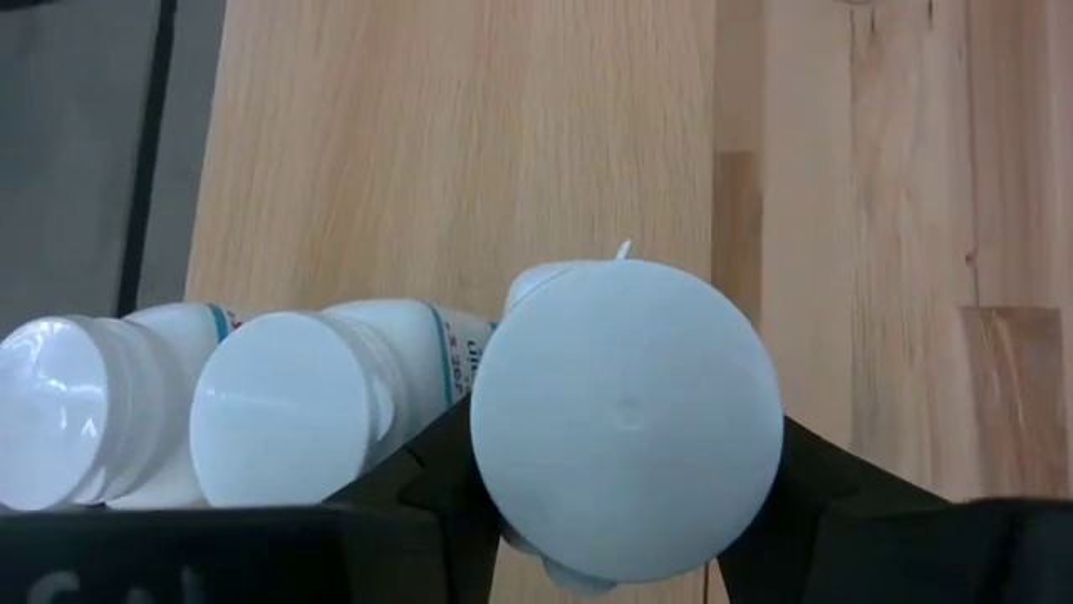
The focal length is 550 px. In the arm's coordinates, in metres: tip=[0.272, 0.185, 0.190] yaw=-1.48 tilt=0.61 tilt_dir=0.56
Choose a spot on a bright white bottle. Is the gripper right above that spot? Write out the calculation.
Bright white bottle: pixel (626, 418)
Spot straight below the gripper: (591, 402)
Offset right in the image ≈ 0.013 m
Offset up in the image ≈ -0.003 m
Image right, in the arm's axes = (cos(yaw), sin(yaw)) = (cos(-1.48), sin(-1.48)) = (0.091, -0.996)
Image up, in the arm's axes = (-sin(yaw), cos(yaw)) = (0.996, 0.091)
Move = offset right × image right + offset up × image up = 0.013 × (0.091, -0.996) + (-0.003) × (0.996, 0.091) = (-0.002, -0.013) m
Goal = tip + move = (0.272, 0.185) + (-0.002, -0.013) = (0.270, 0.172) m
Length of the move = √((-0.002)² + (-0.013)²) = 0.013 m
Lined up (within 0.02 m)? 0.013 < 0.02, so yes
